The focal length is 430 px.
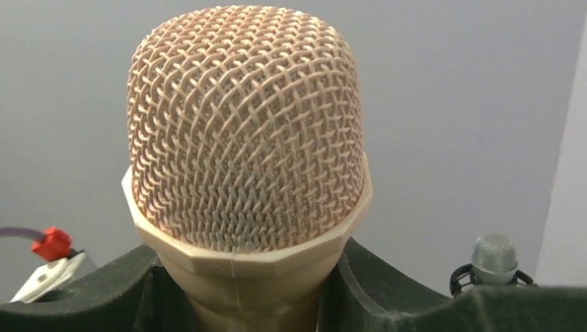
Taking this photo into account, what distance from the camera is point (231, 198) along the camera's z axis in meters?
0.07

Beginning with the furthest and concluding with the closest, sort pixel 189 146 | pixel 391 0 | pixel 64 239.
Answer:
1. pixel 391 0
2. pixel 64 239
3. pixel 189 146

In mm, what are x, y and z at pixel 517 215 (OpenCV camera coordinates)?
(366, 81, 716)

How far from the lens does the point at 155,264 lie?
9.1cm

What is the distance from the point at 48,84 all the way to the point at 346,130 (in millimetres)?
808

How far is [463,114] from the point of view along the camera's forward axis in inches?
26.00

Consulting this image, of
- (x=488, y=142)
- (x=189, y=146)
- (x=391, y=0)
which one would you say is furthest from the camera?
(x=488, y=142)

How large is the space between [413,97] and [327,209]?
0.62 m

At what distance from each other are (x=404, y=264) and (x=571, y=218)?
10.69 inches

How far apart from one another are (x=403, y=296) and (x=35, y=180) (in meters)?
0.92

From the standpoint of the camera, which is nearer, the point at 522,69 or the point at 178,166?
the point at 178,166

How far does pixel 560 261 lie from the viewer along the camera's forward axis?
0.67 metres

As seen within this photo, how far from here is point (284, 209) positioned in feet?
0.23

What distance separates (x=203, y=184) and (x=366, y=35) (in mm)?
612

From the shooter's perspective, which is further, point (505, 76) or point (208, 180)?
point (505, 76)

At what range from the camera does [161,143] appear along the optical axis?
0.07 meters

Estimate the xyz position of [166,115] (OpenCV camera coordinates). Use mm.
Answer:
(-20, -8, 66)

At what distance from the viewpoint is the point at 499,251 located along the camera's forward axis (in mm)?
491

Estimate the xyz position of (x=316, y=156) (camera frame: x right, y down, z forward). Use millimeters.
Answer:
(3, -2, 68)

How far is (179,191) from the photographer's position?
0.220 ft

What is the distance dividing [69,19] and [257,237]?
755mm

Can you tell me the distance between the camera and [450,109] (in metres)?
0.66
